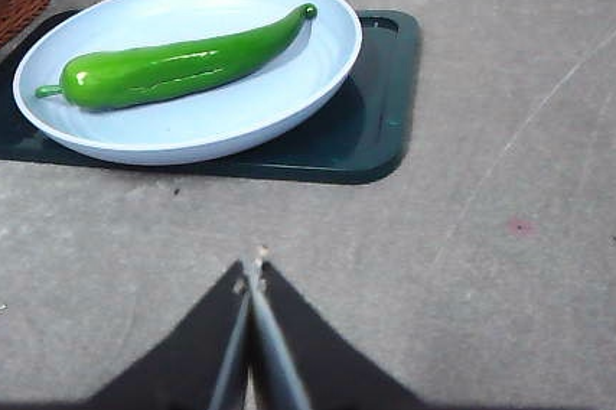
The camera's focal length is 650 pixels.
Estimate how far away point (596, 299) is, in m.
0.24
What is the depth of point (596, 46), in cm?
37.4
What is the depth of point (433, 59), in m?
0.39
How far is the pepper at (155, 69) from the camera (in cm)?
37.5
